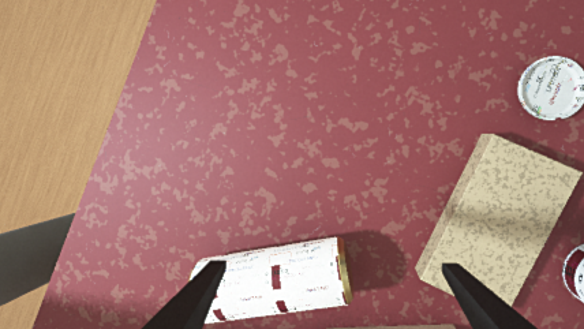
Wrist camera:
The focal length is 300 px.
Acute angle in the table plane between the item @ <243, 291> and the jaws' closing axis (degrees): 12
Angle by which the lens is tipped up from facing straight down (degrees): 13
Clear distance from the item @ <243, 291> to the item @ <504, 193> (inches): 2.2
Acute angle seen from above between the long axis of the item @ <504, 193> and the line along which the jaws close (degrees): 67
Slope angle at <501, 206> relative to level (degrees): 0
